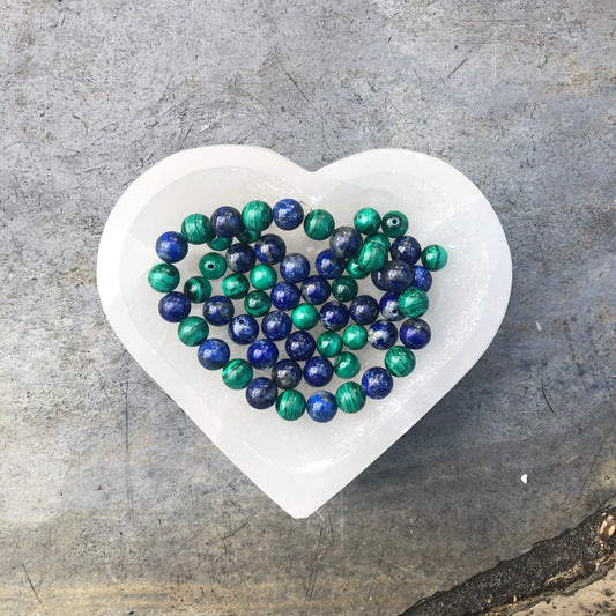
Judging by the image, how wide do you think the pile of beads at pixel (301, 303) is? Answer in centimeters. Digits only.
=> 7.2
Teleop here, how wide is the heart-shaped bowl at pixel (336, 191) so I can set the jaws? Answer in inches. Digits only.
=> 4.1
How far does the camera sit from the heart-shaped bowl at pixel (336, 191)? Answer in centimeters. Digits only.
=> 20.9
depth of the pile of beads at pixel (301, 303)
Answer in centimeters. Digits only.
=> 22.0
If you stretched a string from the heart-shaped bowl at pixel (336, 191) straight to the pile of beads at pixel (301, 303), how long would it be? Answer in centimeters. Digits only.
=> 3.2
